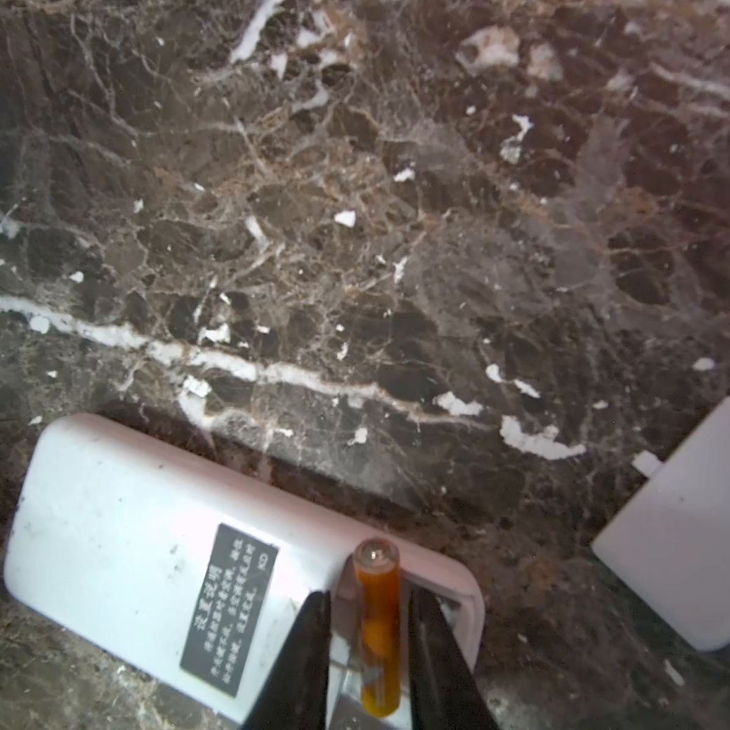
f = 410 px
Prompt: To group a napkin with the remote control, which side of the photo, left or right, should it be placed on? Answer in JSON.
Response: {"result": "left"}

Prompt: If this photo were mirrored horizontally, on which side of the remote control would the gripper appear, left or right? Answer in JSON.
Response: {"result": "left"}

